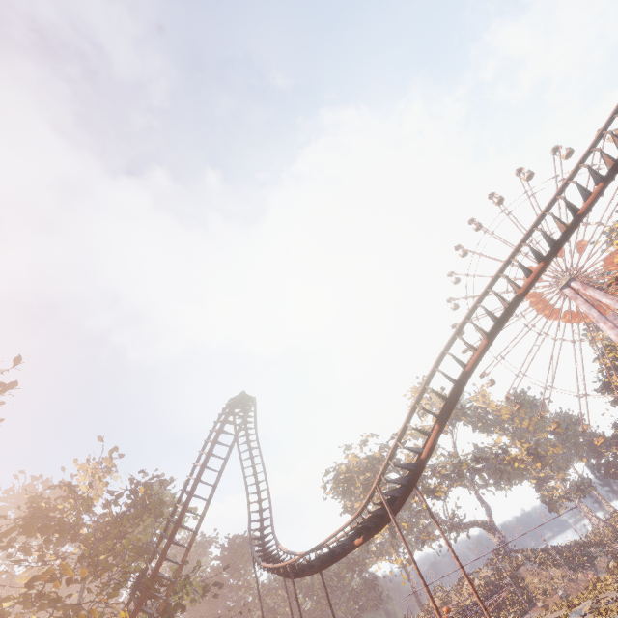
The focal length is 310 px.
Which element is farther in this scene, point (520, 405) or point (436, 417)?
point (520, 405)

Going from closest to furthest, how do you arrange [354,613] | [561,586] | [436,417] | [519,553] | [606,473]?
[436,417] < [561,586] < [519,553] < [606,473] < [354,613]

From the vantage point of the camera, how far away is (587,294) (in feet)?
144

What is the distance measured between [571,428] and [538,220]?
73.4 m

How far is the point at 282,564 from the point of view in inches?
785

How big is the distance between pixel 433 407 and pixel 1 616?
65.1 m

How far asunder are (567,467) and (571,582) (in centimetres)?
4021

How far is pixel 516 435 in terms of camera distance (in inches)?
2554

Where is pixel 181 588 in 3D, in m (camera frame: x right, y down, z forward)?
(-8.46, 18.49, 20.44)

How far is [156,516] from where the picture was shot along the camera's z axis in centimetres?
2483

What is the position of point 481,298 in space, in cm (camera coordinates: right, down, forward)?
(824, -48, 1477)

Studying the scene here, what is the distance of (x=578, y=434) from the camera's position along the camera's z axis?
7531 centimetres

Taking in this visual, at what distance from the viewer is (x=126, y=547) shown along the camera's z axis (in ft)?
65.3

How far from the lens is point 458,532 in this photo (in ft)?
180

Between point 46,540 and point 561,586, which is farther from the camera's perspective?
point 561,586

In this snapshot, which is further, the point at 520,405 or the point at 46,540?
the point at 520,405

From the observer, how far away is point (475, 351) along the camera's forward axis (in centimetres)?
1459

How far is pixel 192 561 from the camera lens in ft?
256

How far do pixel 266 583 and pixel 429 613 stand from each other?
3588 cm

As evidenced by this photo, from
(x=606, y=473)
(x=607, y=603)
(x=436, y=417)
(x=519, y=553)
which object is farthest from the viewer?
(x=606, y=473)

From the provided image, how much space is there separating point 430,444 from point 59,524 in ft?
79.4

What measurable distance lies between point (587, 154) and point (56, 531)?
3681 centimetres

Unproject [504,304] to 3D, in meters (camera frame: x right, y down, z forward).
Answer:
(9.43, -0.21, 14.90)
